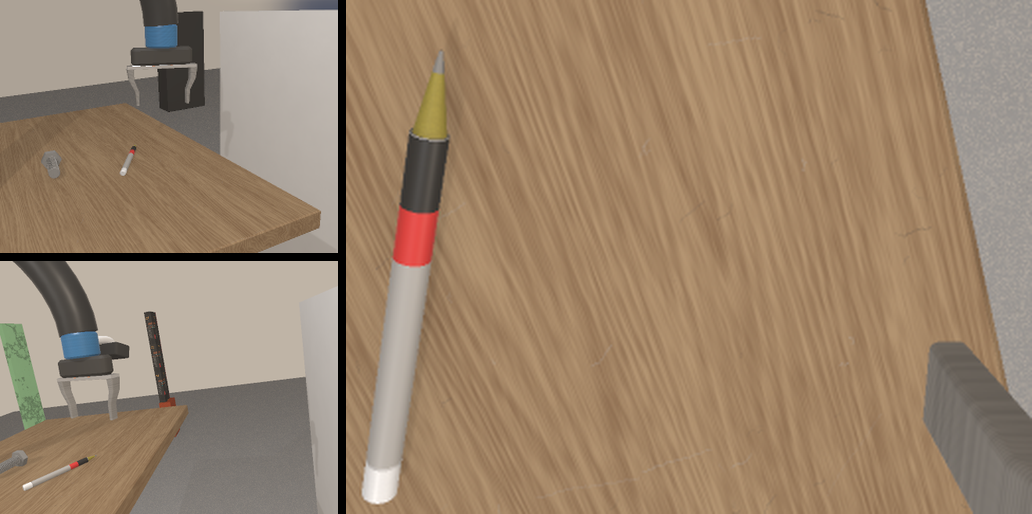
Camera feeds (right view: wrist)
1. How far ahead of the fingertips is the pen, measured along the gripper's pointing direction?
8.9 cm.
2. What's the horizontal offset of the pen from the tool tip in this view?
6.8 cm to the left.
